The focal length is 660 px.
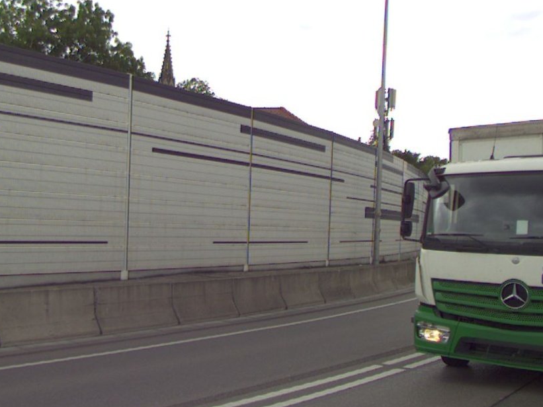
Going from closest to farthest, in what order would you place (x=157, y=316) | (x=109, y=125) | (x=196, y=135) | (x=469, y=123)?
(x=469, y=123) < (x=157, y=316) < (x=109, y=125) < (x=196, y=135)

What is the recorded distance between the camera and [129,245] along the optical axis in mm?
13621

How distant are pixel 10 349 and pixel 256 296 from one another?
6.96 metres

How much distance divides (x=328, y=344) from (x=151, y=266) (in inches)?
203

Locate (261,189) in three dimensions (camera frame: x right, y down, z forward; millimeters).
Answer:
(-321, -355, 17846)

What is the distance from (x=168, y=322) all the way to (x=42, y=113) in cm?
449

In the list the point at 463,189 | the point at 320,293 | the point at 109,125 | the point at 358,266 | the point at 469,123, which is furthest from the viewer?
the point at 358,266

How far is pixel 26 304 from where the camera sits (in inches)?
395

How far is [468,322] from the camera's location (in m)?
7.84

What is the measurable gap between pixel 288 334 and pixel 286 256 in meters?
7.70

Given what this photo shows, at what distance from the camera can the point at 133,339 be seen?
1065cm

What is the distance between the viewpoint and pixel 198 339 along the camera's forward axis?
1069 cm

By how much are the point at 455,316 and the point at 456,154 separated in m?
2.57

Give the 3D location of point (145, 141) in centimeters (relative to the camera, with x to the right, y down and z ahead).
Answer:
(-273, -129, 1403)

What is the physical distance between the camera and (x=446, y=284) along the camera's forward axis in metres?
8.04

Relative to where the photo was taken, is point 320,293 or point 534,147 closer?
point 534,147

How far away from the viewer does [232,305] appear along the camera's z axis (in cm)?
1427

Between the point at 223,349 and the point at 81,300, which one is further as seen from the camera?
the point at 81,300

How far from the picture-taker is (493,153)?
9.28m

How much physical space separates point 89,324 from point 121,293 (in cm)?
100

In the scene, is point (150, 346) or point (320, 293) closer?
point (150, 346)

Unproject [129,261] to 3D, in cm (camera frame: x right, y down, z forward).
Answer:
(-301, 118, 1362)

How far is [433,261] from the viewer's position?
813 cm
